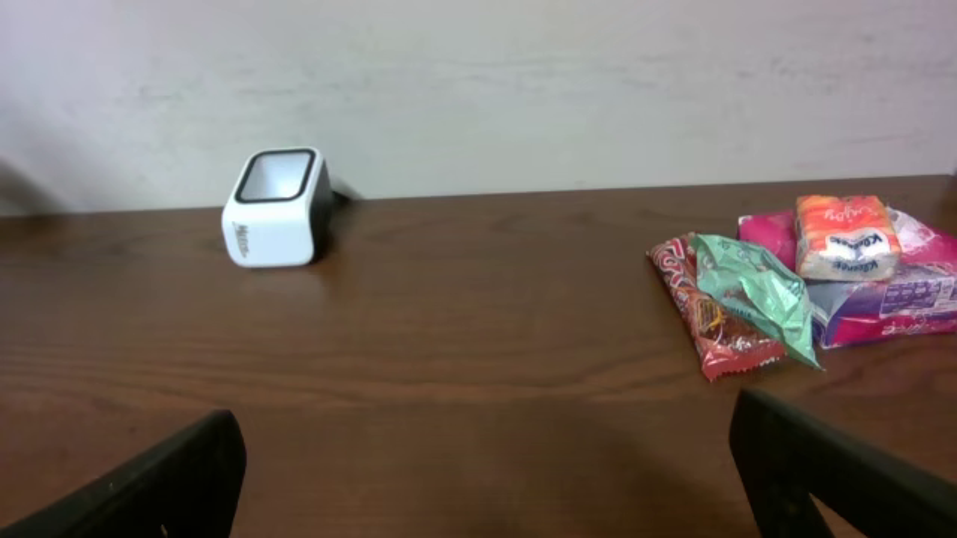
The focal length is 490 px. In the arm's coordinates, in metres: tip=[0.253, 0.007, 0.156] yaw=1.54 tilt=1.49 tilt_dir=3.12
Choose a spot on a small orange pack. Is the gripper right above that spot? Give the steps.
Small orange pack: pixel (845, 236)
Where the gripper would land: below the image
Error right in the image ~ 0.244 m
Error up in the image ~ 0.228 m
Image right, in the arm's axes = (cos(yaw), sin(yaw)) = (cos(1.54), sin(1.54)) = (0.031, 1.000)
Image up, in the arm's axes = (-sin(yaw), cos(yaw)) = (-1.000, 0.031)
Move = error right * image right + error up * image up = 0.244 * (0.031, 1.000) + 0.228 * (-1.000, 0.031) = (-0.220, 0.251) m
Target = tip + move = (0.253, 0.007) + (-0.220, 0.251) = (0.033, 0.258) m
Distance to move = sqrt((-0.220)**2 + 0.251**2) = 0.334 m
Lined up (within 0.02 m)? 0.334 >= 0.02, so no
